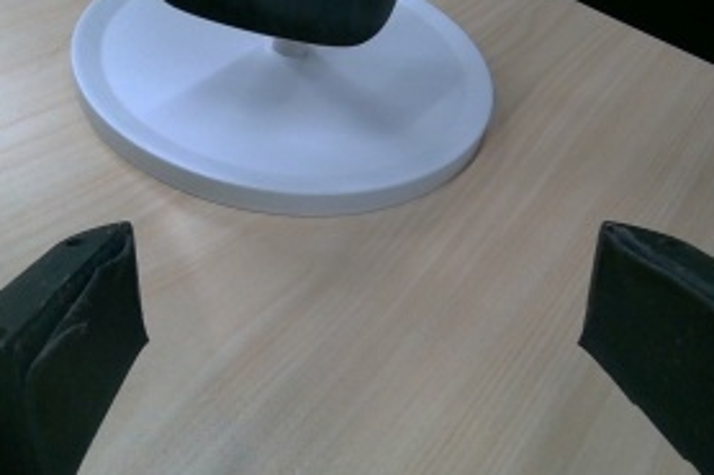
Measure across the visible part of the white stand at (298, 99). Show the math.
Physical span ≈ 18.9 cm
Opposite edges: (77, 84), (490, 112)
Span in pixels = √((490 - 77)² + (112 - 84)²) = 414 px
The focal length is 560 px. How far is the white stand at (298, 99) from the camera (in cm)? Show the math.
Depth = focal length · physical span / span in pixels = 560 · 18.9 / 414 = 25.6 cm
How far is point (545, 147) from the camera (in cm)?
27.4
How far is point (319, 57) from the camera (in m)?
0.279
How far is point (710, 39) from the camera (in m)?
0.482
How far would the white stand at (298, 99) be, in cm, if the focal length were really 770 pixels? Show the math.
Depth = focal length · physical span / span in pixels = 770 · 18.9 / 414 = 35.2 cm
